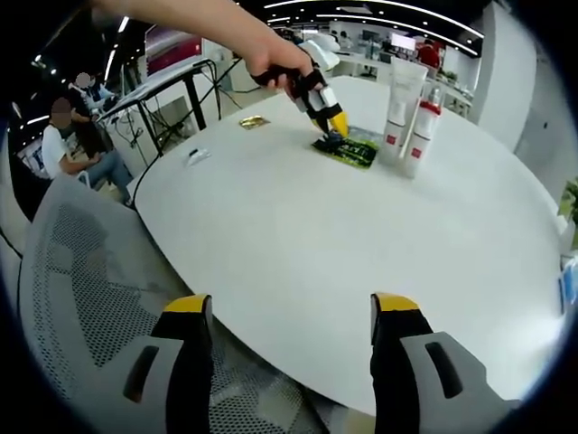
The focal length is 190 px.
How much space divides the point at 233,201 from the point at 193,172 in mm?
125

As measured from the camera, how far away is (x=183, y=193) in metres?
0.280

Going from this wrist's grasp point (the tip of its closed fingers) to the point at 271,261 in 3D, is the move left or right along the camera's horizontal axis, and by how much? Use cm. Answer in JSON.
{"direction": "left", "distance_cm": 3.2}

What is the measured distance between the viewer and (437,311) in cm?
14.5

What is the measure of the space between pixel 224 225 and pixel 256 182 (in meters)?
0.086

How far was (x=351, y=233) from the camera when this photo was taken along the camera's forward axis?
21.9 centimetres

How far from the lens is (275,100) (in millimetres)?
537

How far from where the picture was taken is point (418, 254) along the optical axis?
0.193 metres

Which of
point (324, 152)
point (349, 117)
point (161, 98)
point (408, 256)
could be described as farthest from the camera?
point (161, 98)

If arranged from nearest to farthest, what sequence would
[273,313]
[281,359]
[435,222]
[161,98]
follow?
[281,359] < [273,313] < [435,222] < [161,98]

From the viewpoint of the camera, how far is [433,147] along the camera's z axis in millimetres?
351

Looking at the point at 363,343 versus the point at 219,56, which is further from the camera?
the point at 219,56

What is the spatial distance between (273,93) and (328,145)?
316.0 cm

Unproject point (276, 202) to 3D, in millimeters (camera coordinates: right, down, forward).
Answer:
(-19, -15, 257)

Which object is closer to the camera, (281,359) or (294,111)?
(281,359)

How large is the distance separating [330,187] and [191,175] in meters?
0.242

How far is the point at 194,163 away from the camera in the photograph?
0.334 m

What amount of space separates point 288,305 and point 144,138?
173.5 cm

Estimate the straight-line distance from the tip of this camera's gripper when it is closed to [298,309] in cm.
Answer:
5.5

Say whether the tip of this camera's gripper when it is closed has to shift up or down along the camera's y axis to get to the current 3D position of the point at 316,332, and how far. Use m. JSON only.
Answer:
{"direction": "down", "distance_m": 0.055}

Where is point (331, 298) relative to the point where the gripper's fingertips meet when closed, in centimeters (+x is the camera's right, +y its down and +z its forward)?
(2.9, 2.9, 4.5)

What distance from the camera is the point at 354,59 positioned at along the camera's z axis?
6.317ft

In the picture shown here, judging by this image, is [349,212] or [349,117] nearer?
[349,212]

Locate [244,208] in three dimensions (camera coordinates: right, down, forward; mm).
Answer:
(-62, -7, 252)

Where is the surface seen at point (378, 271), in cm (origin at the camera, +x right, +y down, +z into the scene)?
(9.6, 6.3, 18.6)

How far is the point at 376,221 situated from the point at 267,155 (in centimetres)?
21.3

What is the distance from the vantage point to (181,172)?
320 millimetres
